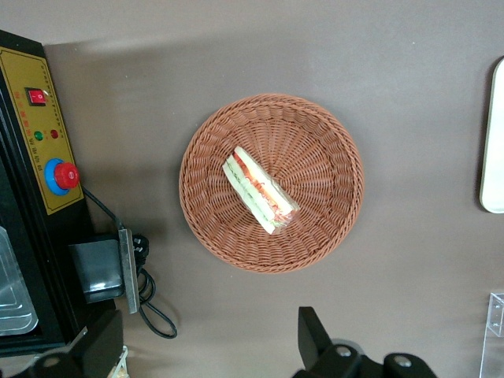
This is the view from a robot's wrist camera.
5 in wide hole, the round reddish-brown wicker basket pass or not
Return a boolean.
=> False
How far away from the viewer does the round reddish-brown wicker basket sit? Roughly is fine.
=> 21 in
